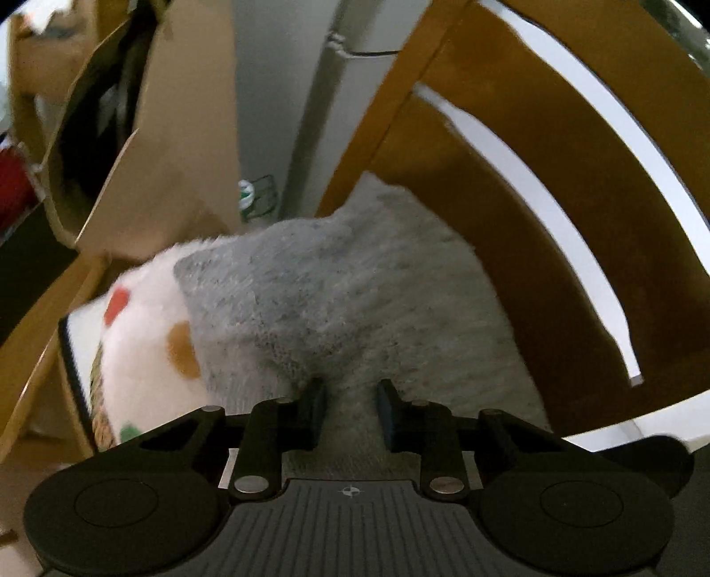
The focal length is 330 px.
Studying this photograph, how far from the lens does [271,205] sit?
0.564m

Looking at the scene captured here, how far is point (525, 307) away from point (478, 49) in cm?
23.3

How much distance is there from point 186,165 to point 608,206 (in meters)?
0.330

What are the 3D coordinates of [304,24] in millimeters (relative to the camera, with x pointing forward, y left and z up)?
(328, 63, 390)

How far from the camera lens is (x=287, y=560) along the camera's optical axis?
0.041 meters

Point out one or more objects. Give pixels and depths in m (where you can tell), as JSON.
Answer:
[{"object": "grey knit", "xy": [355, 302]}, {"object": "chair", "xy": [510, 187], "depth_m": 0.247}]

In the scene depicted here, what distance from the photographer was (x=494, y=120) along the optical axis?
22.4 cm

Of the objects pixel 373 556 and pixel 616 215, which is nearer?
pixel 373 556

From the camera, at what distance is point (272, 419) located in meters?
0.088

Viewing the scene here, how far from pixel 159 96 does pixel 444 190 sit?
250mm

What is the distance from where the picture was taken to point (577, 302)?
0.235 m

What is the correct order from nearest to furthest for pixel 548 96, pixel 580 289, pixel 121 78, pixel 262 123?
pixel 121 78 < pixel 548 96 < pixel 580 289 < pixel 262 123

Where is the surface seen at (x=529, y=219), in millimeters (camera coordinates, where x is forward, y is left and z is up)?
(246, -152, 75)

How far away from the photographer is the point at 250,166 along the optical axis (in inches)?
22.69

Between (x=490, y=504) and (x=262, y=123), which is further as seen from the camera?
(x=262, y=123)

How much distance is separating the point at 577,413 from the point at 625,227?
17.7 cm

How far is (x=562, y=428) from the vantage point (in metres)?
0.269

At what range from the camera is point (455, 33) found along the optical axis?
0.639ft
